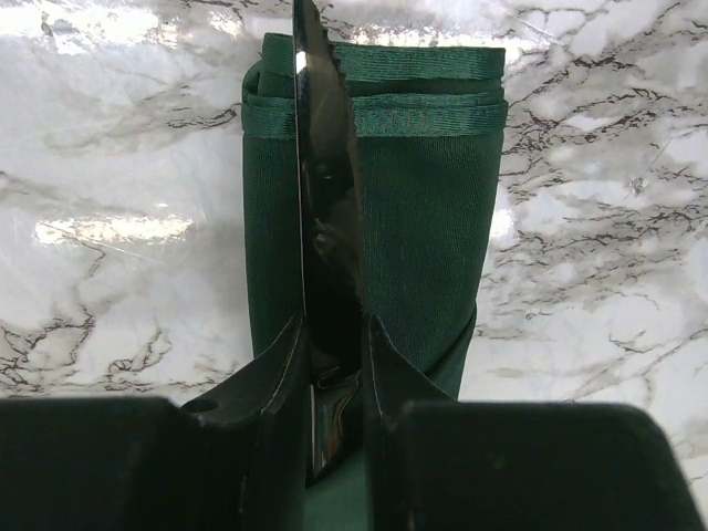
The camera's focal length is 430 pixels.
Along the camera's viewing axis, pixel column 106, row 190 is 14 cm out.
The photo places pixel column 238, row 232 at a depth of 15 cm.
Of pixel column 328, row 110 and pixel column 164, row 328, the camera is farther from pixel column 164, row 328.
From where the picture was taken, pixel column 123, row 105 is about 13 cm away.
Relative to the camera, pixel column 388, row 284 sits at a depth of 15 cm.
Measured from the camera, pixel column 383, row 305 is 15 cm away.
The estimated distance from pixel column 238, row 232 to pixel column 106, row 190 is 4 cm.
